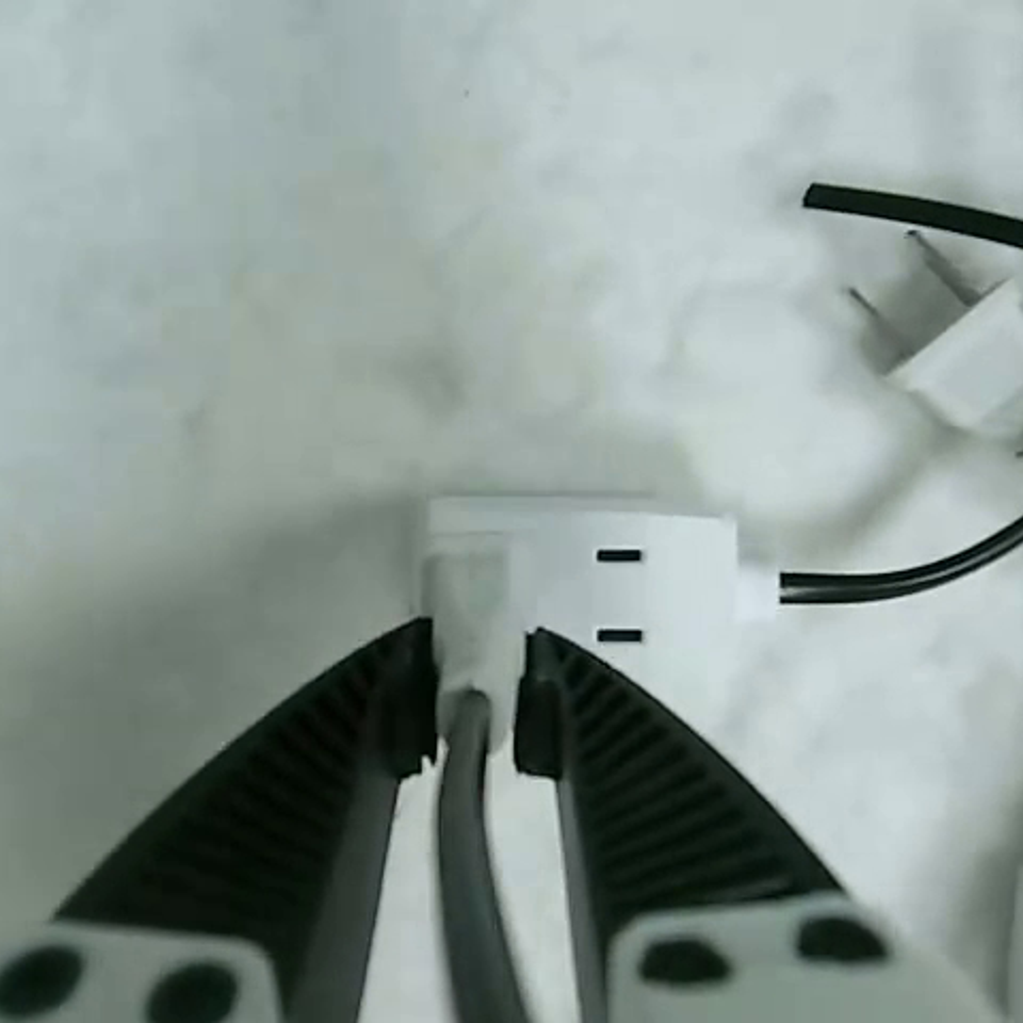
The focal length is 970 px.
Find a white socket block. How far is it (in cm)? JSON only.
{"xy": [631, 544], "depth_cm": 15.4}
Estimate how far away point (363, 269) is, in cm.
16.4
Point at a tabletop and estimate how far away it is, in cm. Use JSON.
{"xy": [101, 320], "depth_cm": 16.2}
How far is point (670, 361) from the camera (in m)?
0.165
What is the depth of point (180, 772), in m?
0.161
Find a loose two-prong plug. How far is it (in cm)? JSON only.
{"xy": [962, 352], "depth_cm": 16.0}
